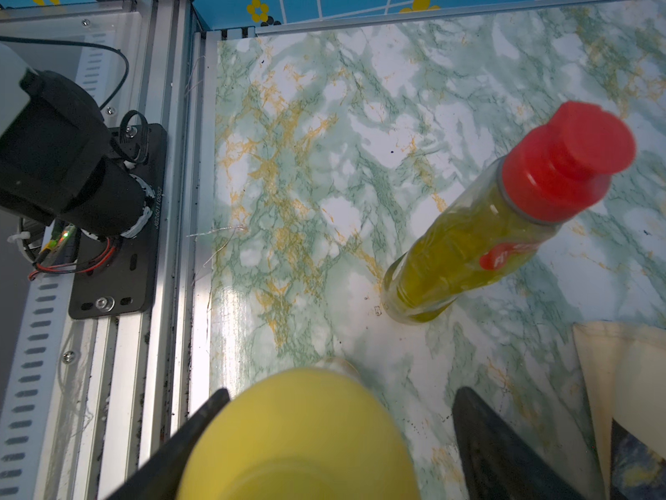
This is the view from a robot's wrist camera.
The gap from the gripper tips to the bag at (x=656, y=380) is around 9 in.
Relative to my fingers, the red-capped olive-green bottle at (x=483, y=242) is on my right.
Measured along the approach axis, the fingertips are short of the red-capped olive-green bottle at (x=483, y=242) by 2 in.
